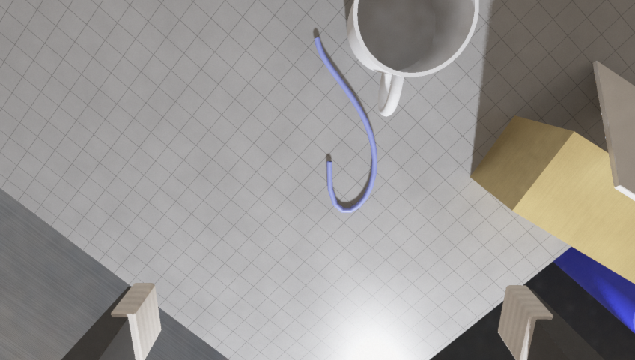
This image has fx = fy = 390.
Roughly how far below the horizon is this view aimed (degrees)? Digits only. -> 73
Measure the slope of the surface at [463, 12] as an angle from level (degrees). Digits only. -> 90
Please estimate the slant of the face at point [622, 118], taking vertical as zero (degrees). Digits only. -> 38
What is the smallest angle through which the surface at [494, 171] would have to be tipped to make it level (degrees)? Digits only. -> 90
